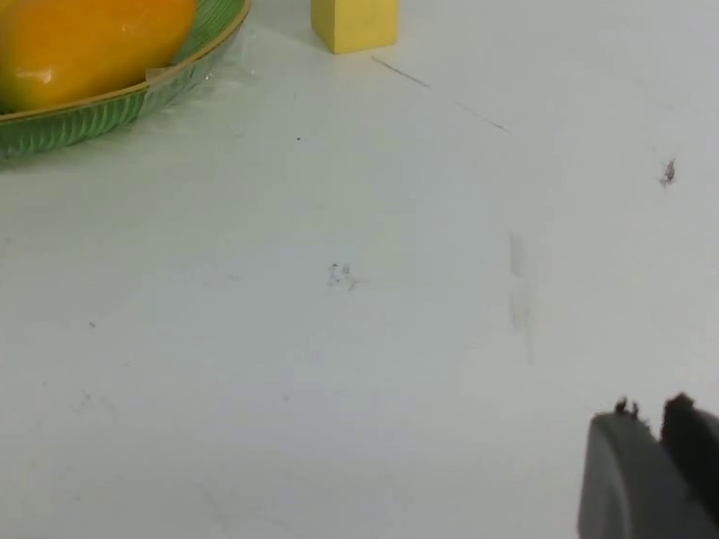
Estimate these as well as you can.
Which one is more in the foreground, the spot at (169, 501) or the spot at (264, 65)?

The spot at (169, 501)

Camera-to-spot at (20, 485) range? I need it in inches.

9.7in

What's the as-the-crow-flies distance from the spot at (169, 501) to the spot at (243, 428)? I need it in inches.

1.3in

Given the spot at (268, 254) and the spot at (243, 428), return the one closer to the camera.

The spot at (243, 428)

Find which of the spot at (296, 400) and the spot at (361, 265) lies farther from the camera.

The spot at (361, 265)

